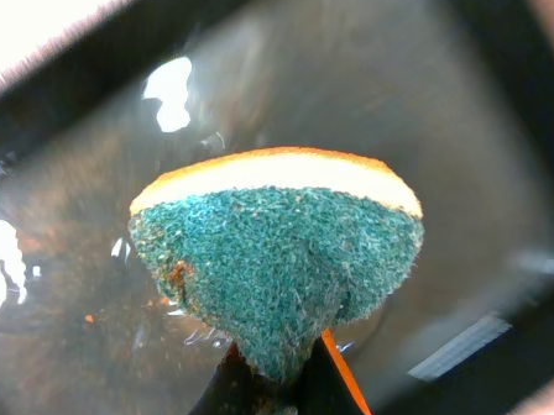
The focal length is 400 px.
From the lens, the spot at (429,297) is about 175mm away.
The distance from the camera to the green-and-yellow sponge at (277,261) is 73mm.
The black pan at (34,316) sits 161mm from the camera.
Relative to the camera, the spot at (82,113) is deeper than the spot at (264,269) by 79mm.
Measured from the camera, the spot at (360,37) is 160mm away.
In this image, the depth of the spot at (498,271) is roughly 176mm.
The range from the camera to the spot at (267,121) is 160mm.
